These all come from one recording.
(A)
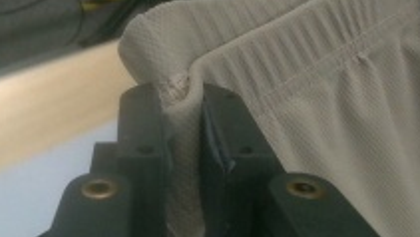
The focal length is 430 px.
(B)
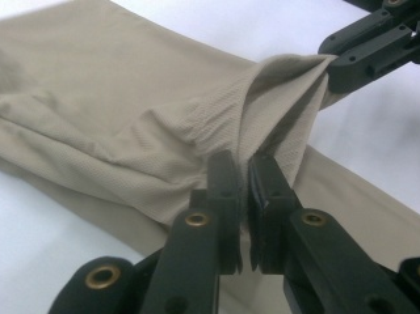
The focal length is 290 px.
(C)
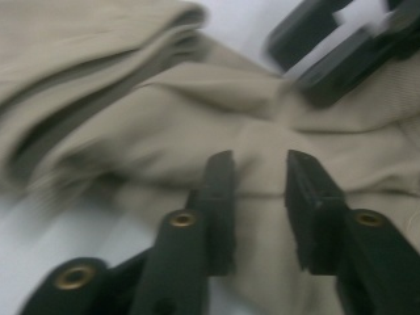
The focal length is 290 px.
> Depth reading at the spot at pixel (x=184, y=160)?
About 11.1 cm
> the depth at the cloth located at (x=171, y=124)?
About 11.9 cm
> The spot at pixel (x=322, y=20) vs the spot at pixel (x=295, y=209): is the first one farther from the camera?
Yes
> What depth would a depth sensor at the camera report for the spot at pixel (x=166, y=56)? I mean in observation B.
About 25.1 cm
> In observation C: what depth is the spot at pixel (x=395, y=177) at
About 11.8 cm
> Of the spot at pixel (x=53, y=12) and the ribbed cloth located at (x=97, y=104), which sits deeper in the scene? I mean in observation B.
The spot at pixel (x=53, y=12)
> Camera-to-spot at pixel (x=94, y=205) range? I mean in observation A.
About 6.5 cm
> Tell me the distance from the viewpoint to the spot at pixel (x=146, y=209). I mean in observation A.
About 7.9 cm
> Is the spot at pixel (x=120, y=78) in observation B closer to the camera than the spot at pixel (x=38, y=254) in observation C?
No
